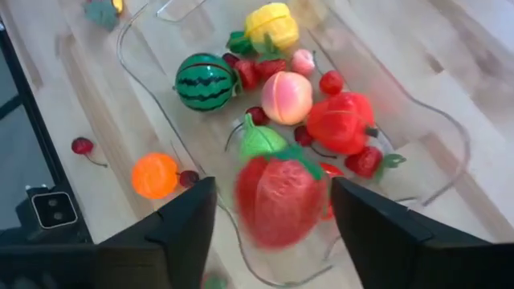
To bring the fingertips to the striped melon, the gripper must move 61 millimeters to the left, 23 millimeters up and 173 millimeters forward.
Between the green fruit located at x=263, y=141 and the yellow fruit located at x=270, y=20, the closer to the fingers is the green fruit.
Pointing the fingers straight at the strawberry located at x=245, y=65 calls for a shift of 22 millimeters to the left and 36 millimeters up.
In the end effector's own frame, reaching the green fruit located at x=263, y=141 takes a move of 4 millimeters to the left, 30 millimeters down and 140 millimeters forward.
